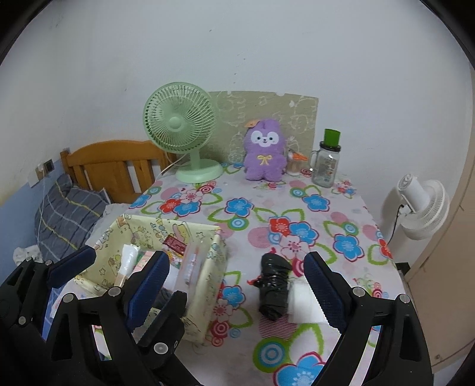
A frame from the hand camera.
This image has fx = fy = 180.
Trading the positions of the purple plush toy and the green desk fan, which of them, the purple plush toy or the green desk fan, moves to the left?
the purple plush toy
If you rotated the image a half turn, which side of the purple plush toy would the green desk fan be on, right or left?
right
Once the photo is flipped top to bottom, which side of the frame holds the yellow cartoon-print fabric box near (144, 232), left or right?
left
